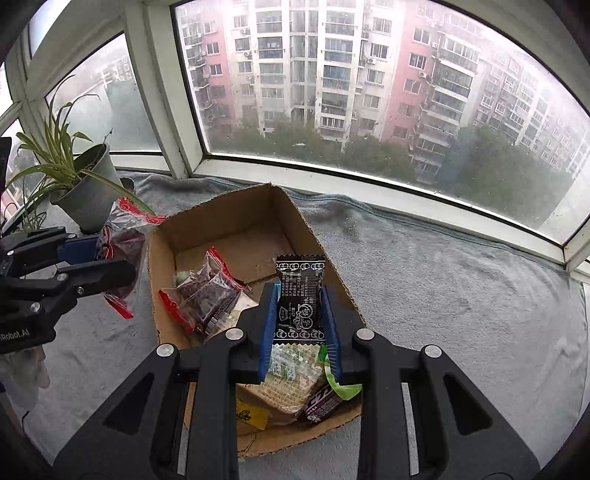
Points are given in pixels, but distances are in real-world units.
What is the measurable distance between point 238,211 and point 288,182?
0.10 meters

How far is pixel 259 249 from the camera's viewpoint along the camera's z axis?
0.28 meters

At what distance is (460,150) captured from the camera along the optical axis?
24.0 cm

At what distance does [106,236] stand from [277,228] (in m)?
0.22

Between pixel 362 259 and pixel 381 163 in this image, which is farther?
pixel 381 163

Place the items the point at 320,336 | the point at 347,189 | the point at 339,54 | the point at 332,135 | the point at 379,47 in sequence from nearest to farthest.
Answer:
the point at 320,336, the point at 379,47, the point at 339,54, the point at 332,135, the point at 347,189

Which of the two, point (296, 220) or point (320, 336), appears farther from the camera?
point (296, 220)

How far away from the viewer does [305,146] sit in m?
0.32

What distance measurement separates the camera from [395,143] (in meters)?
0.27

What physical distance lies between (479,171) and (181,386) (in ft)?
1.29

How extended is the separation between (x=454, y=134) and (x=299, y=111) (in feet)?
0.70

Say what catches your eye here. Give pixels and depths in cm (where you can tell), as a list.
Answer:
- potted plant (84, 185)
- dark purple wrapper (321, 404): 15.0 cm
- grey cloth (443, 295): 24.3 cm
- window (368, 92)
- green wrapper (339, 389)
- pale waffle-print pack (284, 387): 15.8 cm

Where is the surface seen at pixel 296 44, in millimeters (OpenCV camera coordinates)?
(0, -223, 199)

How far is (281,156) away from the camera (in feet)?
1.13

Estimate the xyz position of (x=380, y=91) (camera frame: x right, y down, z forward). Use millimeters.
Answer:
(102, -172, 223)

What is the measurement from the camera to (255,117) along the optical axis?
29.9 cm

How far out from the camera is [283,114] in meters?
0.29

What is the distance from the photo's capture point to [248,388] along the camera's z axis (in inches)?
6.26
